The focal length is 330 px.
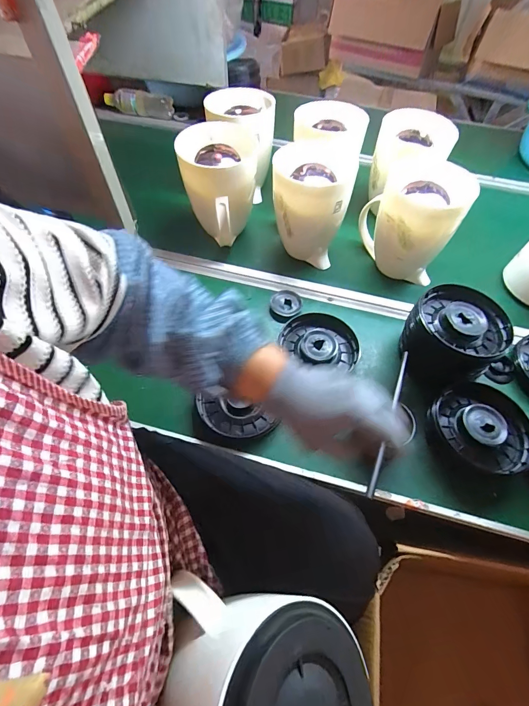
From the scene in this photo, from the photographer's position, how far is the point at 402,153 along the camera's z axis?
60.8 cm

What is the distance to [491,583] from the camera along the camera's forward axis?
697 millimetres

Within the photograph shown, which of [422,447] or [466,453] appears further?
[422,447]

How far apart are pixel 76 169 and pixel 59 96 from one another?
15.7 centimetres

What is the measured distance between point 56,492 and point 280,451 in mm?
338

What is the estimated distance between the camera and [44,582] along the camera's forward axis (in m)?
0.176

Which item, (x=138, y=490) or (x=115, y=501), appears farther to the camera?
(x=138, y=490)

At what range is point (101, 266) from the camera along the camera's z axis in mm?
267

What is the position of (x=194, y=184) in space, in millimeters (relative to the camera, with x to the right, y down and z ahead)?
(-124, -302, 597)

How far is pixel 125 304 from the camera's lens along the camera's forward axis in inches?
11.86

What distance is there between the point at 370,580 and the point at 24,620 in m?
0.329

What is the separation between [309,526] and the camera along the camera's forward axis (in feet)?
1.261

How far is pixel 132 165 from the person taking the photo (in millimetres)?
934

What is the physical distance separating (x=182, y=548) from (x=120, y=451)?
15.3cm

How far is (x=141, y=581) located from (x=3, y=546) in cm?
10.6

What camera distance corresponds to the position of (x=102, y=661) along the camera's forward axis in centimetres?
19.4

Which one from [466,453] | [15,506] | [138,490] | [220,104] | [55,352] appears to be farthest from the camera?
[220,104]

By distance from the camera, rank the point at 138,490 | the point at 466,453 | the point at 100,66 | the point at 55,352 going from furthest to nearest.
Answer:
the point at 100,66, the point at 466,453, the point at 138,490, the point at 55,352

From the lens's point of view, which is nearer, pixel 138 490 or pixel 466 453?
pixel 138 490

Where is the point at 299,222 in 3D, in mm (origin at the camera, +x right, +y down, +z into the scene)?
(64, -238, 605)

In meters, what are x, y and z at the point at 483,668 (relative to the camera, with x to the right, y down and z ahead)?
(0.443, 0.636, 0.678)

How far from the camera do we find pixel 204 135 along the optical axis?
1.962 feet

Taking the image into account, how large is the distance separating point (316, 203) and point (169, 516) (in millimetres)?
512
